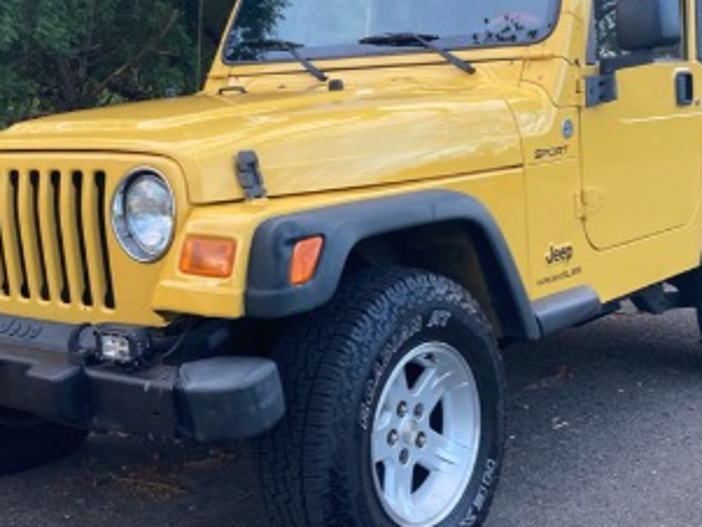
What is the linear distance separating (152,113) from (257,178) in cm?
88

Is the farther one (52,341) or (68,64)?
(68,64)

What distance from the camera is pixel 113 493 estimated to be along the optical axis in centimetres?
419

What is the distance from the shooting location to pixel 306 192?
312 cm

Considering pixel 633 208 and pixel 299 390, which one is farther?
pixel 633 208

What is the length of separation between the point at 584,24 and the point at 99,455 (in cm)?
248

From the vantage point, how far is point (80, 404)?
302 cm

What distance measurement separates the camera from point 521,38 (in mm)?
4033

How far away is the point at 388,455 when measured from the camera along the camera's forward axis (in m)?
3.34

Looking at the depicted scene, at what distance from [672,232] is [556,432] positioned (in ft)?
3.11

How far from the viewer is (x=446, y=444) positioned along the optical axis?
140 inches

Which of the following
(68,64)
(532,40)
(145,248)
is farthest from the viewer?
(68,64)

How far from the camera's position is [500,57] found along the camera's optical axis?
4042 millimetres

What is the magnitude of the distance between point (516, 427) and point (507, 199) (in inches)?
54.8

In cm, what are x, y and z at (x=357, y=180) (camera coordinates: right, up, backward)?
(2, 24, -323)

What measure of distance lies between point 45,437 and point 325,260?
1966 millimetres

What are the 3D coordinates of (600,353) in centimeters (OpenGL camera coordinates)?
(127, -45, -589)

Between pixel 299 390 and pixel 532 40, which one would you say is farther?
pixel 532 40

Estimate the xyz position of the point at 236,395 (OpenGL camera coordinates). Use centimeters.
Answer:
(-28, -32, -283)

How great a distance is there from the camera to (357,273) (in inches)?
131

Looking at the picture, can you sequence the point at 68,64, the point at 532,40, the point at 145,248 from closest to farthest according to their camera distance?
the point at 145,248 < the point at 532,40 < the point at 68,64

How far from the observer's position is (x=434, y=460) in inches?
139

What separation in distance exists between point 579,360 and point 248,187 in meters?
3.15
